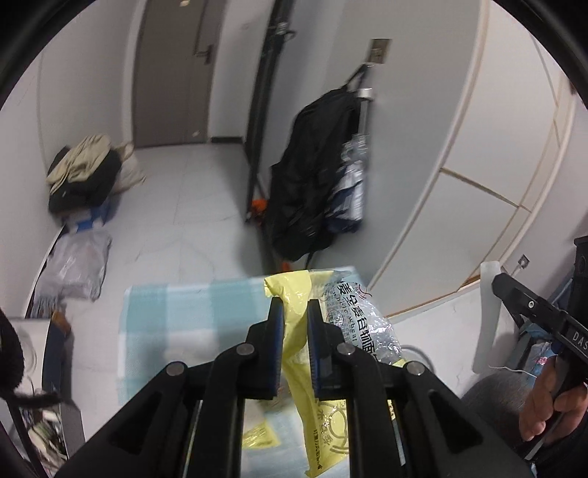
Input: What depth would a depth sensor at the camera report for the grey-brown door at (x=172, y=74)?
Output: 57.3 inches.
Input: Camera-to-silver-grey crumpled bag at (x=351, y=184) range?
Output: 17.7 inches.
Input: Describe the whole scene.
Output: A black gripper reaches into a white-floored room and holds a yellow and clear plastic wrapper above a light blue and white checked surface. A black backpack hangs beyond it, with bags and piled cloth on the left and a closed door at the back. A hand holding a black device is visible at the right edge.
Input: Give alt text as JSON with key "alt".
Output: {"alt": "Black gripper fingers holding a yellow and clear plastic wrapper in a room with a black backpack hanging on the right"}
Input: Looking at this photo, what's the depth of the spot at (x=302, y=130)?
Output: 17.9 inches.
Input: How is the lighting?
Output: Bright overall, with dark corners
